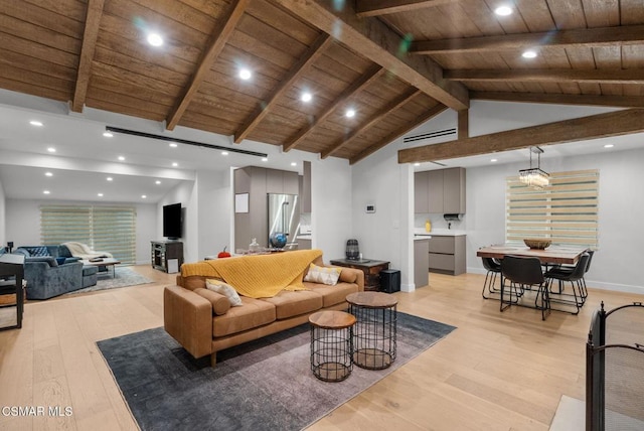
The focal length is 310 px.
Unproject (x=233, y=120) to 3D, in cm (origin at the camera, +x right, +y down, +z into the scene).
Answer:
(-123, -132, 429)

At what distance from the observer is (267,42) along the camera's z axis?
119 inches

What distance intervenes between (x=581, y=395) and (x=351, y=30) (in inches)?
133

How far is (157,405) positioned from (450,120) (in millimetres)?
5136

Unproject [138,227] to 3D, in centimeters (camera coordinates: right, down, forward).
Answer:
(-571, 36, 959)

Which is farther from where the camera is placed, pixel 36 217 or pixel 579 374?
pixel 36 217

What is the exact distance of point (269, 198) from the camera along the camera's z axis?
7035 millimetres

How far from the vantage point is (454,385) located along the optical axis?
2.48 metres

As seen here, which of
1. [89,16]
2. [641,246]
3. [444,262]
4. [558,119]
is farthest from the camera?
[444,262]

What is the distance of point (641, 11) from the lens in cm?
212

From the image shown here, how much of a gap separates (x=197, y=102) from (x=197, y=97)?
0.34 ft

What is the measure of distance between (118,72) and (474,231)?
7239mm

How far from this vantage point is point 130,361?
114 inches

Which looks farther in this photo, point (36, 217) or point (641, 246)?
point (36, 217)

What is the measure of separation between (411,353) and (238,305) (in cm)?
177

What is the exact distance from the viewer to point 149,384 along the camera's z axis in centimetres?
250

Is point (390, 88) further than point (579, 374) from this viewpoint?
Yes

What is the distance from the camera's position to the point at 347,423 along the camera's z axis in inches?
80.0

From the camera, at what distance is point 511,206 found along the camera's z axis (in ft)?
22.1

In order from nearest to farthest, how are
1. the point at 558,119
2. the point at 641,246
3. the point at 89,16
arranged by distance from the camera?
1. the point at 89,16
2. the point at 558,119
3. the point at 641,246

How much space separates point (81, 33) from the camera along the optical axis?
8.50 ft

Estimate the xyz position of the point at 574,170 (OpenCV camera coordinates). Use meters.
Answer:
(4.85, -0.86, 5.94)

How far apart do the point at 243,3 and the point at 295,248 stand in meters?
5.24
